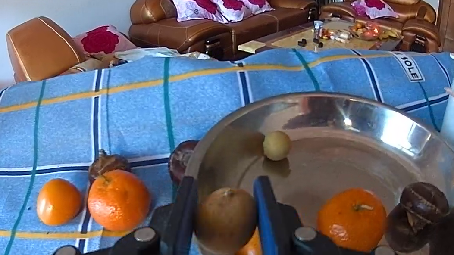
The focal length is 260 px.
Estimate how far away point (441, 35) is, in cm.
275.7
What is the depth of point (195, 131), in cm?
25.6
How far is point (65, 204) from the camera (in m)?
0.172
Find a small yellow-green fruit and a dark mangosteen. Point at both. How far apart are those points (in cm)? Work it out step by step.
Small yellow-green fruit: at (277, 145), depth: about 22.9 cm
Dark mangosteen: at (420, 209), depth: about 14.1 cm
Difference across the image: about 10.1 cm
Depth difference = 22.9 - 14.1 = 8.8 cm
Total distance = sqrt(difference across the image^2 + depth difference^2) = sqrt(10.1^2 + 8.8^2) = 13.4 cm
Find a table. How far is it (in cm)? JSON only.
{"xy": [60, 104], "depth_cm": 25.3}
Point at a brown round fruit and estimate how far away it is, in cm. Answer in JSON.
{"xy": [226, 220], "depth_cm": 9.7}
